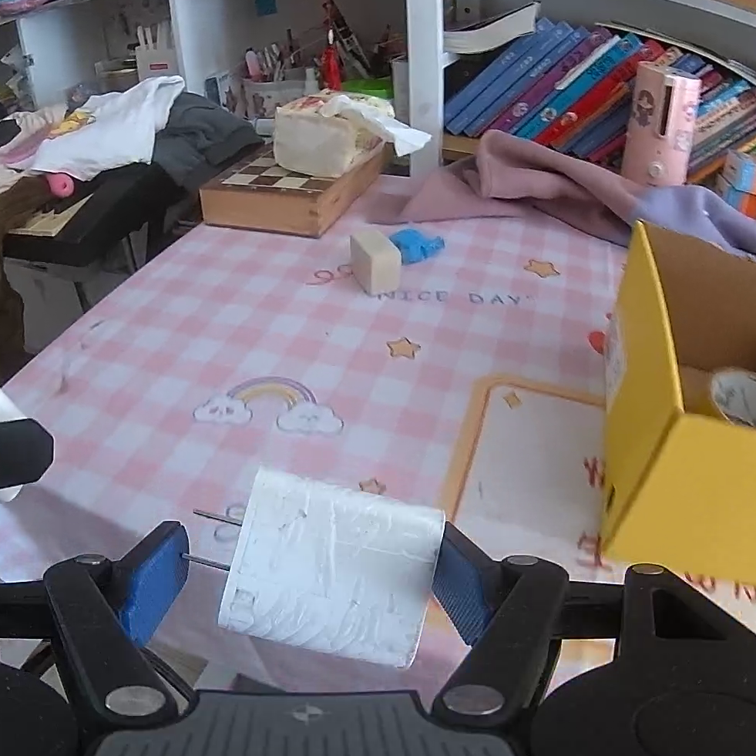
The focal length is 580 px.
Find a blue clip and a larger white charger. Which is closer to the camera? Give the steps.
Blue clip: at (416, 245), depth ≈ 54.8 cm
Larger white charger: at (335, 578), depth ≈ 12.5 cm
Compare the depths: 12.5 < 54.8
Closer to the camera: larger white charger
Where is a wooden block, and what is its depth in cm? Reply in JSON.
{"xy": [374, 260], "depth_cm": 49.2}
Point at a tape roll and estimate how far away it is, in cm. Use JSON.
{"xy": [755, 401], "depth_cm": 34.6}
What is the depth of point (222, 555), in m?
0.325
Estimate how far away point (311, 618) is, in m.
0.122
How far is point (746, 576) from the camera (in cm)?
26.2
